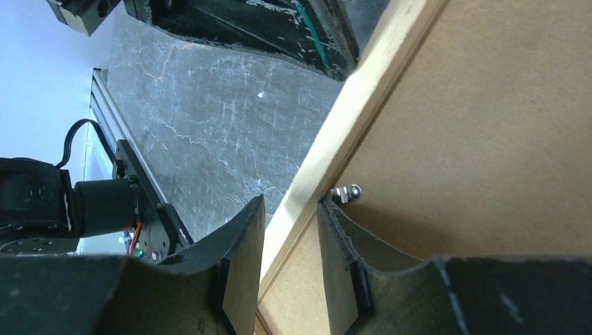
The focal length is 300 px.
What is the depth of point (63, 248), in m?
0.299
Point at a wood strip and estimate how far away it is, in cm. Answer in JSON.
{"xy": [408, 17], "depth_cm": 10.9}
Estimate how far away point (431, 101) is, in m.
0.114
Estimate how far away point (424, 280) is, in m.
0.038
